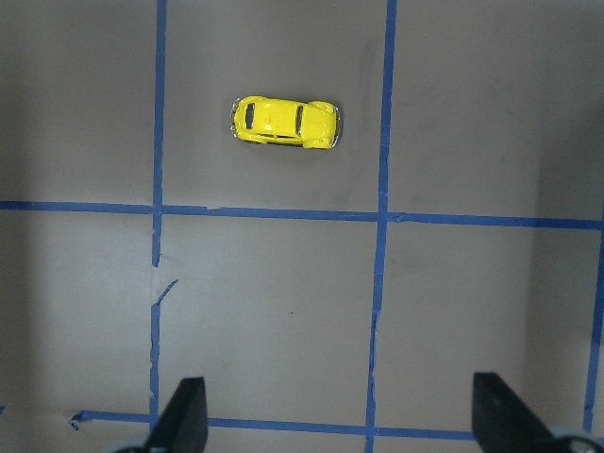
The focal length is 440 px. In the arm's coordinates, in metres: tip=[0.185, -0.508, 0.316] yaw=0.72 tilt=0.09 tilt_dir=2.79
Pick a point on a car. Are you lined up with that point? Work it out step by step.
Car: at (260, 120)
Spot straight below the gripper: (329, 276)
Offset right in the picture ~ -0.067 m
Offset up in the picture ~ 0.162 m
Picture right, in the arm's axes = (cos(yaw), sin(yaw)) = (cos(0.72), sin(0.72)) = (0.752, 0.659)
Picture up, in the arm's axes = (-sin(yaw), cos(yaw)) = (-0.659, 0.752)
Move = offset right * picture right + offset up * picture up = -0.067 * (0.752, 0.659) + 0.162 * (-0.659, 0.752) = (-0.157, 0.078) m
Goal = tip + move = (0.185, -0.508) + (-0.157, 0.078) = (0.028, -0.430) m
Length of the move = sqrt((-0.157)**2 + 0.078**2) = 0.175 m
Lined up (within 0.02 m)? 0.175 >= 0.02, so no
